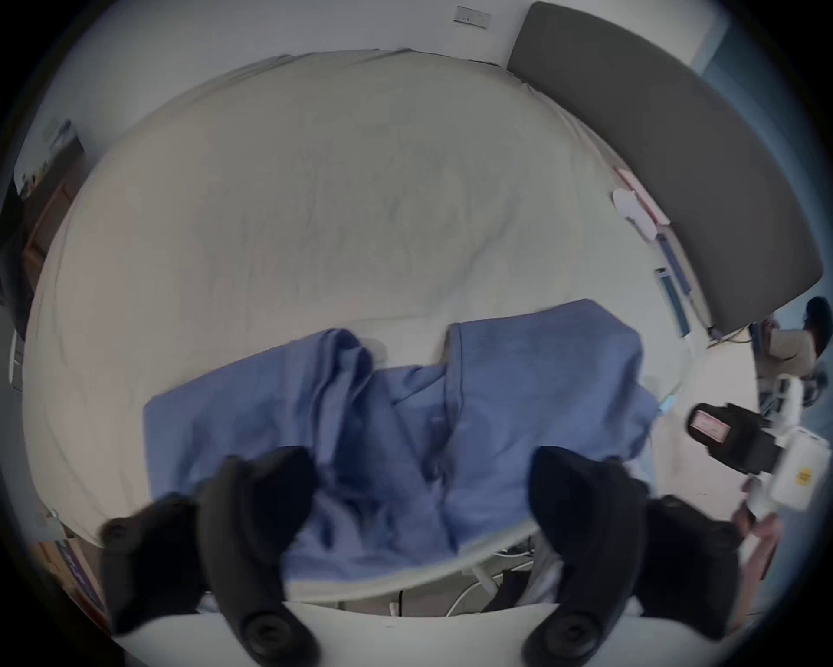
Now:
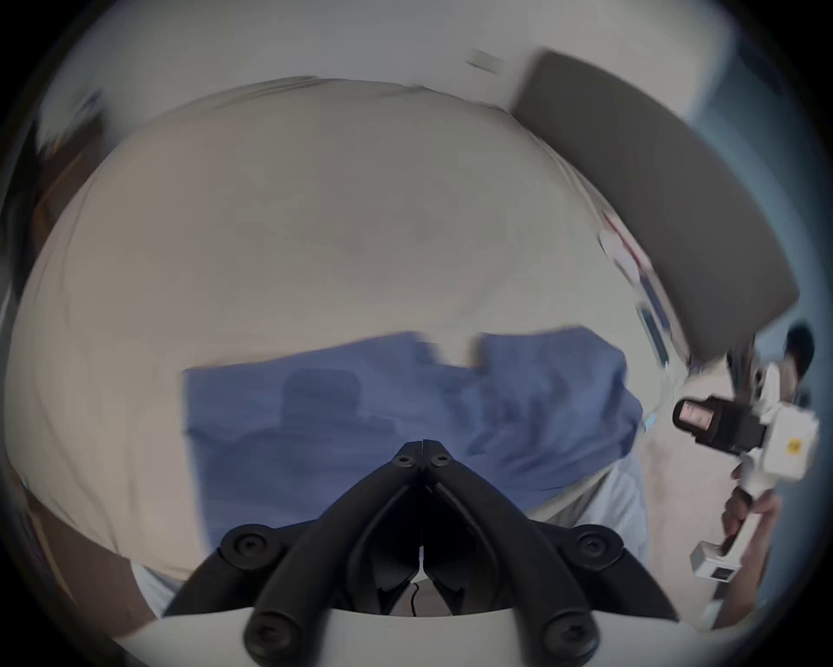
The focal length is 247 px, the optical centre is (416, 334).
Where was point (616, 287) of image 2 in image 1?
[625, 246]
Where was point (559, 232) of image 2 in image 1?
[547, 183]
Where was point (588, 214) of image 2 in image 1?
[593, 165]
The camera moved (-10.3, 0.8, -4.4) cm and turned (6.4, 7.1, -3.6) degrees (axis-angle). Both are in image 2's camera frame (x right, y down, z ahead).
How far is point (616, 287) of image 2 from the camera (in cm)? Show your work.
In image 1: (625, 246)
Lens distortion: too large to triangulate
Estimated depth ≈ 44.8 cm
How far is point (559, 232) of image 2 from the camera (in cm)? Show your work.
In image 1: (547, 183)
Lens distortion: too large to triangulate
Estimated depth ≈ 43.7 cm
